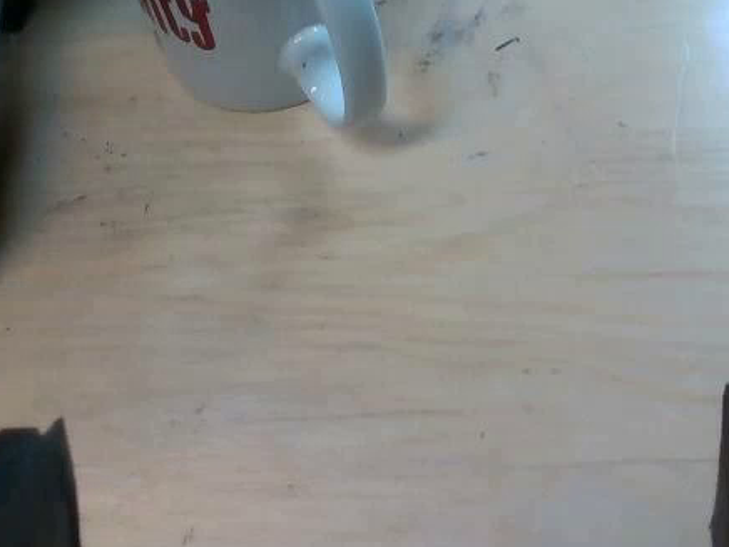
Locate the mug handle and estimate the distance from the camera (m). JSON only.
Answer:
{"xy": [336, 19], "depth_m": 0.296}

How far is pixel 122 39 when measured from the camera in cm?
40.0

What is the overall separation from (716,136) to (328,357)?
0.489 ft

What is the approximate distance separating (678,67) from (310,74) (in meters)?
0.129

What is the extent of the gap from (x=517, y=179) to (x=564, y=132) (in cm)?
2.5

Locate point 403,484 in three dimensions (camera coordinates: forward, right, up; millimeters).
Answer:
(288, 11, -59)

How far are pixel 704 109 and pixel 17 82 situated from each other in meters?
0.253

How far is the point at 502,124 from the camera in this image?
354 mm

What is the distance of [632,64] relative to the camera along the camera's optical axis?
1.186 feet

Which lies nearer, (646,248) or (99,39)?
(646,248)

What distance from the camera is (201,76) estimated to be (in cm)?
36.0

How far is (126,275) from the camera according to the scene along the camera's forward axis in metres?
0.339

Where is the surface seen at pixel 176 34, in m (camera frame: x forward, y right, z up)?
(0.344, -0.063, 0.081)

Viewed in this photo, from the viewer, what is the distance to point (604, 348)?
0.303m

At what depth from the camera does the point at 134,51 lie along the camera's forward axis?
0.396 meters

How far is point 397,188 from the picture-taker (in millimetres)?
345

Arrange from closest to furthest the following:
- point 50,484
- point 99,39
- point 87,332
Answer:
point 50,484 → point 87,332 → point 99,39

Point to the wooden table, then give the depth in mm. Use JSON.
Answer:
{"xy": [522, 268], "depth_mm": 321}

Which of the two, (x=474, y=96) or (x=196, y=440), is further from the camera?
(x=474, y=96)
